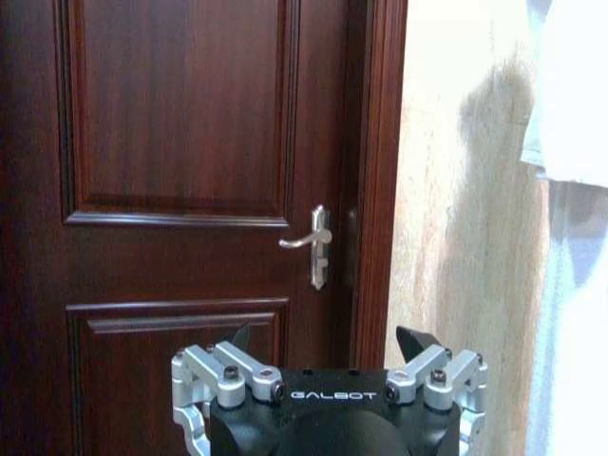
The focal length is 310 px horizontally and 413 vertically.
Input: depth of the point at (336,384)
Reply in plain English.
Output: In this image, the depth of the point at (336,384) is roughly 14.5 cm.
Input: Not the pixel distance, the real one: how far is the dark wooden door at (181,191) from the point at (478,99)? Reply in plain English.
Output: Straight-line distance, the dark wooden door at (181,191) to the point at (478,99): 64.9 cm.
Input: what is distance of the point at (478,99) to the camera
Reply in plain English.
Output: Relative to the camera, the point at (478,99) sits at a depth of 68.1 cm.
Input: Taking 100 cm as the threshold, is the point at (100,310) beyond it from the camera?
Output: No.
Input: What's the depth to the dark wooden door at (181,191)? Reply in plain English.
Output: The dark wooden door at (181,191) sits 63.1 cm from the camera.
Input: Estimate the camera's range to the point at (218,179). Reply in plain English.
Output: From the viewpoint of this photo, the point at (218,179) is 64.8 cm away.
Input: At what distance from the camera does the point at (156,220) appear? Reply in plain English.
Output: From the viewpoint of this photo, the point at (156,220) is 62.4 cm away.
Input: What is the depth value of the point at (44,66)? Reply in plain English.
Output: The distance between the lens and the point at (44,66) is 54.4 cm.
